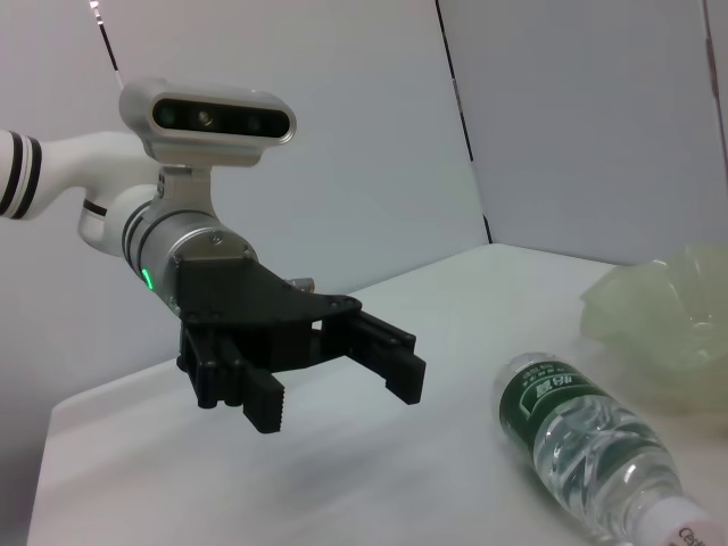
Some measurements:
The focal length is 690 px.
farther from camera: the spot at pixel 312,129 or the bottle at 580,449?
The spot at pixel 312,129

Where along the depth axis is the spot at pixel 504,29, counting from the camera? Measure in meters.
0.786 meters

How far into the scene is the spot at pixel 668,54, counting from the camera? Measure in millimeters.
593 millimeters

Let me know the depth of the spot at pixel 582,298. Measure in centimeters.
51.7 centimeters

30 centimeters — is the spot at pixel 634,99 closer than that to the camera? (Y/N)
N

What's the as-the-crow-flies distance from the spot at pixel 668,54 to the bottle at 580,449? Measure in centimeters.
40.4 centimeters

